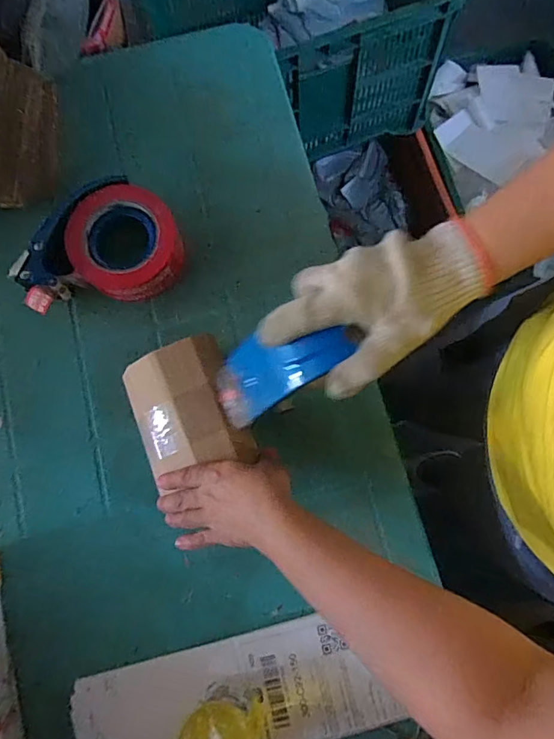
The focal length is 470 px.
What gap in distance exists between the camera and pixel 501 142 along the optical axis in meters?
0.984

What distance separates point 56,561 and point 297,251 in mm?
412

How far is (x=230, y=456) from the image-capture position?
1.428ft

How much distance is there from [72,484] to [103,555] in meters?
0.079

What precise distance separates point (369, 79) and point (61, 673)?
0.942m

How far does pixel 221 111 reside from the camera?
584mm

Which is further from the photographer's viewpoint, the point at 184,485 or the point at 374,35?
the point at 374,35

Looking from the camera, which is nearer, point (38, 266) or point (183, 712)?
point (183, 712)

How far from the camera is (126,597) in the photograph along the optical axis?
46.6 centimetres

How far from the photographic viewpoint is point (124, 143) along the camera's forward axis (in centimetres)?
56.0

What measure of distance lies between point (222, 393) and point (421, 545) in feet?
0.781

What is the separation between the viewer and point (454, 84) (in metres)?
1.060

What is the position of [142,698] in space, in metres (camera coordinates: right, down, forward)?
(-0.124, 0.303, 0.438)

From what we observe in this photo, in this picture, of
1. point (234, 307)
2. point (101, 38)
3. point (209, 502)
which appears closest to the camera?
point (209, 502)

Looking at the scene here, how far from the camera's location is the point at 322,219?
548 mm

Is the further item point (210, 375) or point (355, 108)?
point (355, 108)

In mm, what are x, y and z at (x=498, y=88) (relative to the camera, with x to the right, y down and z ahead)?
(482, -608, 1019)

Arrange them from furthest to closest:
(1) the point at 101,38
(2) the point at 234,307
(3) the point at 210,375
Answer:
(1) the point at 101,38 → (2) the point at 234,307 → (3) the point at 210,375

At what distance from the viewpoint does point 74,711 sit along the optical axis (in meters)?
0.440

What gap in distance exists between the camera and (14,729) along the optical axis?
41.1cm

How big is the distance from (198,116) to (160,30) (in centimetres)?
48.6

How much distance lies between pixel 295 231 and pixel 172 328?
7.05 inches

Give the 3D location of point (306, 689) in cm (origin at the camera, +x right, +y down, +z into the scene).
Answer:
(2.7, 29.1, 42.7)
